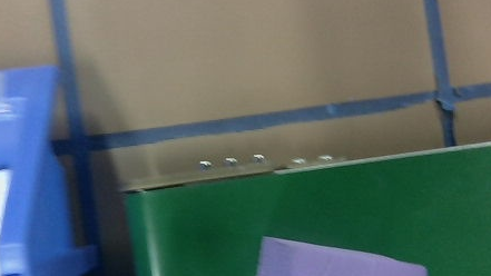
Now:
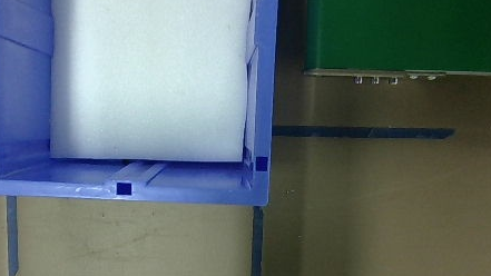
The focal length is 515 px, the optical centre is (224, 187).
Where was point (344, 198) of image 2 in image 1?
out of view
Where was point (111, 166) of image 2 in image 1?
out of view
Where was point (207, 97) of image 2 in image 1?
out of view
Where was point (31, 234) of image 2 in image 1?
out of view
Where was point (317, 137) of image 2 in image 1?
out of view
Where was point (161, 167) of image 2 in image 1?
out of view
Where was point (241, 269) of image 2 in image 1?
out of view
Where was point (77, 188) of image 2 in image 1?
out of view
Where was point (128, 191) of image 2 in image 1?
out of view
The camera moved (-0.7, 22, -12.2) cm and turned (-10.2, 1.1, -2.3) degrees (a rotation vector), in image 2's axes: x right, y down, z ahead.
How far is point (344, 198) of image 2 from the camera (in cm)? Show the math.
Same point in image 1: out of view, so can't triangulate
Depth by eye ≈ 49.8 cm
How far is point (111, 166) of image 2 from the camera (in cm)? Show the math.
Same point in image 1: out of view, so can't triangulate
Depth by eye ≈ 46.3 cm
